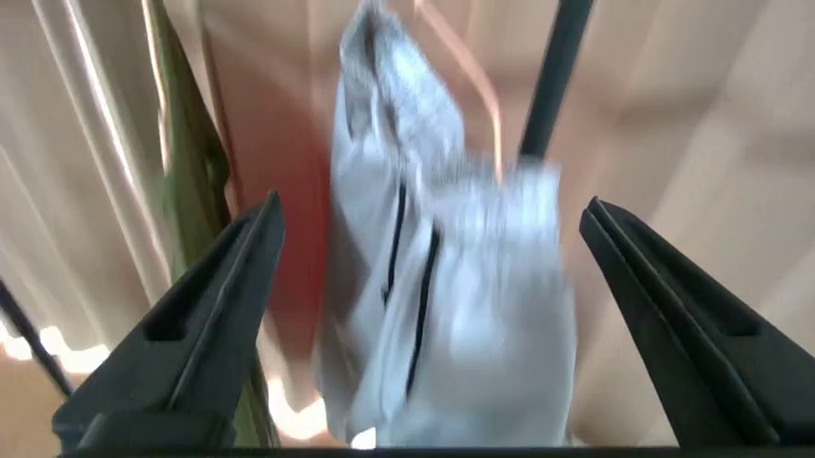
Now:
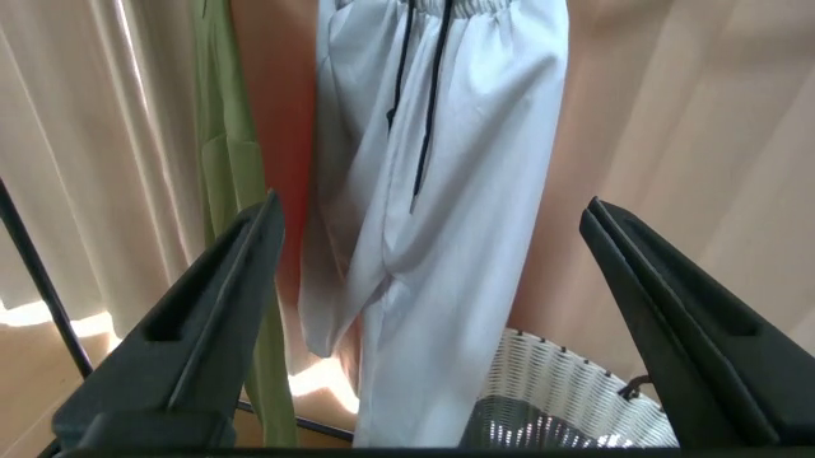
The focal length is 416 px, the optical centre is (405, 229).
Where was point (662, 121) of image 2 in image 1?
[689, 212]
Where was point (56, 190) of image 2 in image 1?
[48, 237]
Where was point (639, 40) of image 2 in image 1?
[671, 135]
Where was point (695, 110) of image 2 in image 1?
[727, 203]
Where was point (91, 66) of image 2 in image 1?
[73, 137]
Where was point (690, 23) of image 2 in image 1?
[730, 120]
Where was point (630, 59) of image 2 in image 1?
[659, 153]
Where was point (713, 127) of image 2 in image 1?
[745, 221]
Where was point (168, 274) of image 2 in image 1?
hidden
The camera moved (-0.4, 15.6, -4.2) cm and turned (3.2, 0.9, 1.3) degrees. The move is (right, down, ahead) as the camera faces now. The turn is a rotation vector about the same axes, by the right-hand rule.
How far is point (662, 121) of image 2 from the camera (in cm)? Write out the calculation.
In image 1: (689, 212)
Lens distortion: small
Without the rotation = (689, 212) rotated by (-3.2, -0.9, -1.3) degrees = (679, 229)
Parallax in y = 229 - 121 = 108 px
Pixels from centre = 229 - 229 = 0 px
Depth = (focal length * move down - pixels from centre * move ahead) / parallax = (416 * 15.6 - 0 * (-4.2)) / 108 = (6489.6 - 0) / 108 = 6489.6 / 108 = 60.1 cm
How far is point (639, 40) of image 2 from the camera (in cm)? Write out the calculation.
In image 1: (671, 135)
Lens distortion: small
Without the rotation = (671, 135) rotated by (-3.2, -0.9, -1.3) degrees = (657, 154)
Parallax in y = 154 - 40 = 114 px
Pixels from centre = 154 - 229 = -75 px
Depth = (focal length * move down - pixels from centre * move ahead) / parallax = (416 * 15.6 - (-75) * (-4.2)) / 114 = (6489.6 - 315) / 114 = 6174.6 / 114 = 54.2 cm
